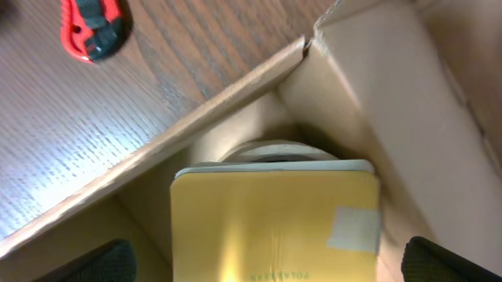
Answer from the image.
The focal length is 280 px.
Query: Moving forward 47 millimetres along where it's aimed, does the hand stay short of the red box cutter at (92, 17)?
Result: Yes.
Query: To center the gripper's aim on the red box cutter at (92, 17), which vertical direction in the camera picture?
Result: Up.
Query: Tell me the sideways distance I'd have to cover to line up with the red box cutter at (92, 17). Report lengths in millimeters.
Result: Left by 104 millimetres.
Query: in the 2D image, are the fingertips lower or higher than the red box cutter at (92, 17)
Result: Lower.
